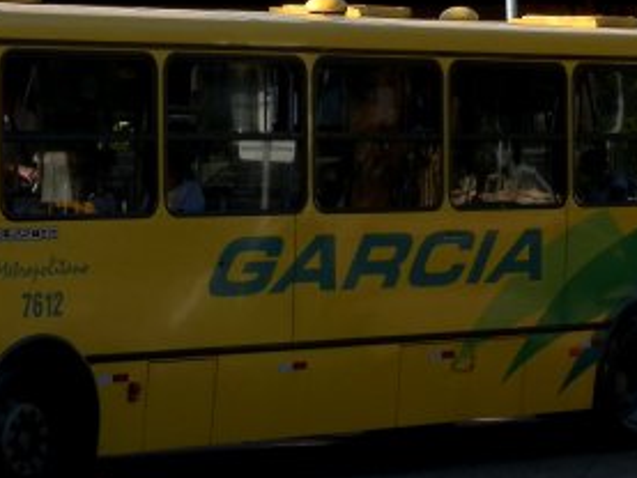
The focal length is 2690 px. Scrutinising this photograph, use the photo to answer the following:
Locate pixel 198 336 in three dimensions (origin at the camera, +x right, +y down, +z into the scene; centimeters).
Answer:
(-72, 59, 1629)

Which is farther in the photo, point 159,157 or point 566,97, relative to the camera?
point 566,97

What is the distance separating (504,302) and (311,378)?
6.57ft

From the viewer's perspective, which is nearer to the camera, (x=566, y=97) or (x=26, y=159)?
(x=26, y=159)

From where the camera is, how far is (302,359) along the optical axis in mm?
16931

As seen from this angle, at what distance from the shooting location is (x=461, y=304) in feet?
59.3

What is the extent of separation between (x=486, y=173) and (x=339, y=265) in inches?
63.4

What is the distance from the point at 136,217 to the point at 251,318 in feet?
3.88

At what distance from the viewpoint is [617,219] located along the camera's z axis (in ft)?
63.6

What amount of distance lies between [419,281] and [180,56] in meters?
2.56

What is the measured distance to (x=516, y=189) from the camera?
18.5 m

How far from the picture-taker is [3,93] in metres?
15.1

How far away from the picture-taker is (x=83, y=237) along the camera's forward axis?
15581 mm

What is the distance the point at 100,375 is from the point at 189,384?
29.9 inches

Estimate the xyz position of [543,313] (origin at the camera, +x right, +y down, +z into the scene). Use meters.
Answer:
(1.56, 0.52, 18.82)

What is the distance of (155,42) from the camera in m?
16.0

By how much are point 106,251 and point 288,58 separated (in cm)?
195

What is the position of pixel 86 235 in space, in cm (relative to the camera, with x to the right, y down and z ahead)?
(-135, -2, 1560)

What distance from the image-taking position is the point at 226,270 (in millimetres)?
16433

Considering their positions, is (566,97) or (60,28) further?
(566,97)

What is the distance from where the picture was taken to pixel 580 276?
62.6 ft
